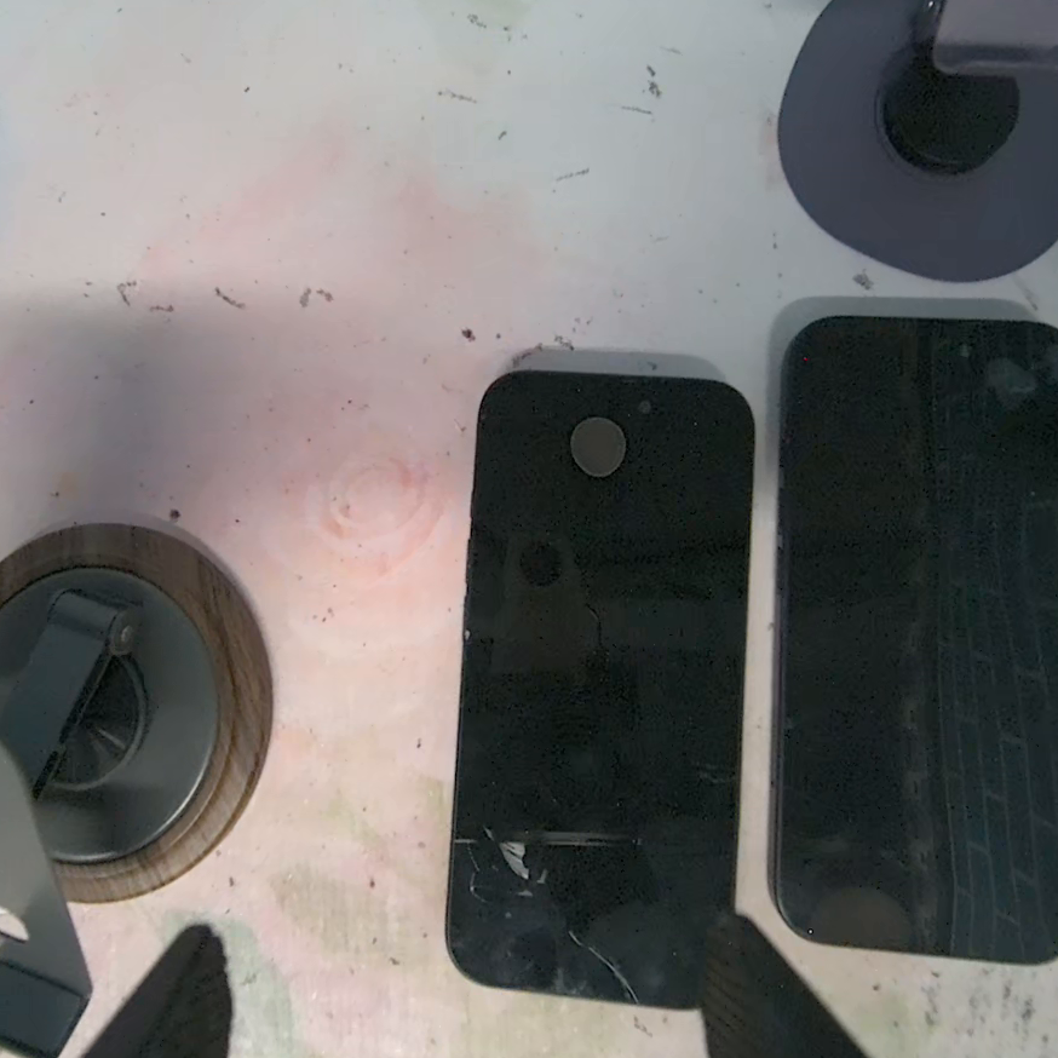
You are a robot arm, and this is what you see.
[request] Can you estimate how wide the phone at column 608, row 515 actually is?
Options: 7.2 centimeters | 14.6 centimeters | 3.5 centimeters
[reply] 7.2 centimeters
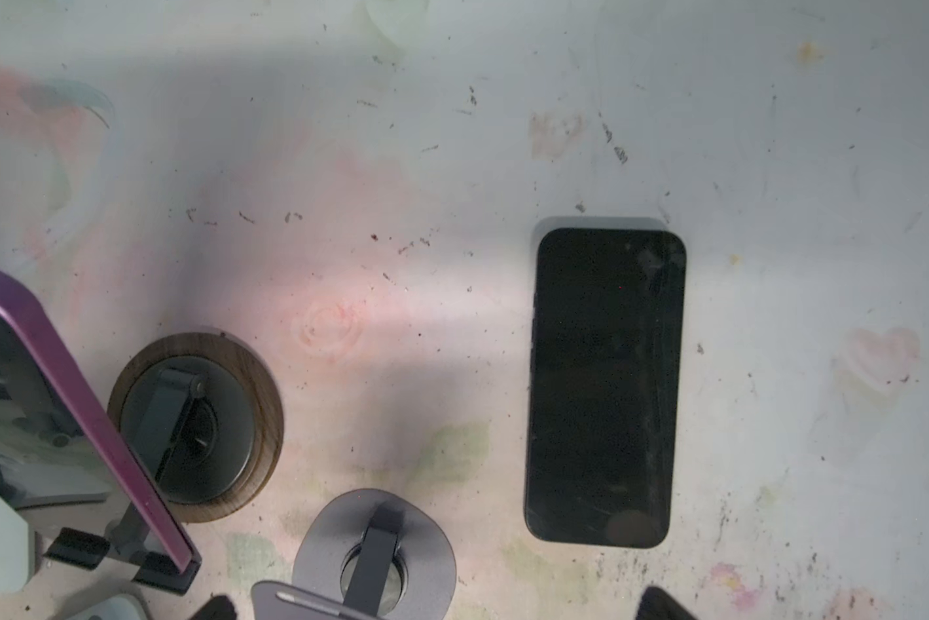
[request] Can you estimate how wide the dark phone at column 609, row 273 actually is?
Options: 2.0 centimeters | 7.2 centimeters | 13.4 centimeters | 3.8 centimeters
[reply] 7.2 centimeters
